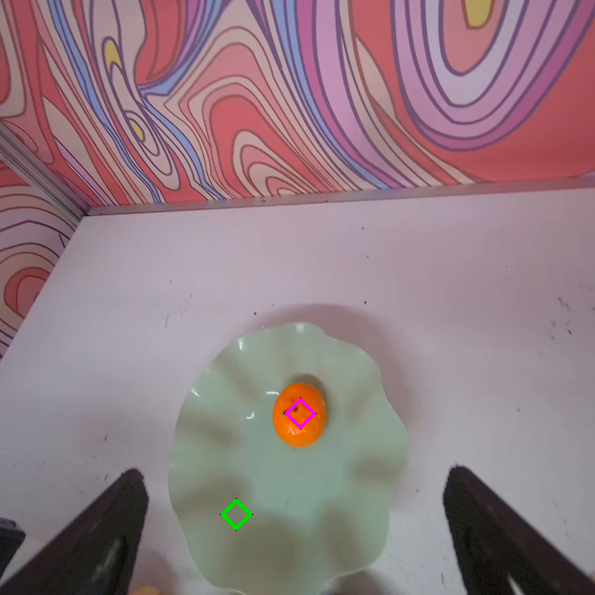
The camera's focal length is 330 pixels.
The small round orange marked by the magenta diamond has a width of two inches.
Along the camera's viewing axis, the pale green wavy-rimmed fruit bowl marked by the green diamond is thirteen inches out.
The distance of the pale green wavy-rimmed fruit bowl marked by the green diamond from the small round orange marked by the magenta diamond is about four inches.
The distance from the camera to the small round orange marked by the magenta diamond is thirteen inches.
